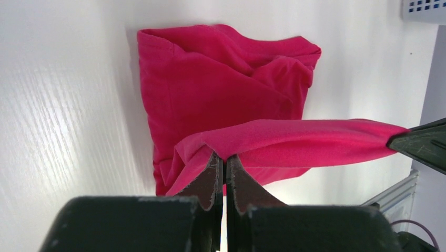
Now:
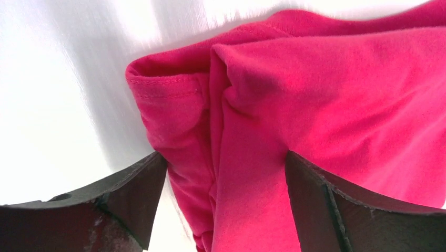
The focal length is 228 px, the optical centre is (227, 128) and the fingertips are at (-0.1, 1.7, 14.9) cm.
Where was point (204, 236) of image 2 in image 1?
[162, 163]
